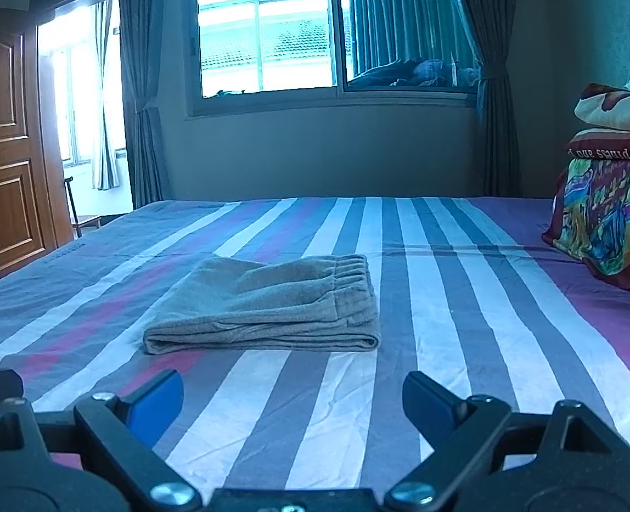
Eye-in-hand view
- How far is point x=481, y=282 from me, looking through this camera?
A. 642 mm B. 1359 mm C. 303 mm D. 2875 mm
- A
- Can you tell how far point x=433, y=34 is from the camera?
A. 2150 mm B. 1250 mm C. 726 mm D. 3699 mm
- A
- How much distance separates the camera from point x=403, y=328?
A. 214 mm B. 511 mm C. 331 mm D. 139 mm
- B
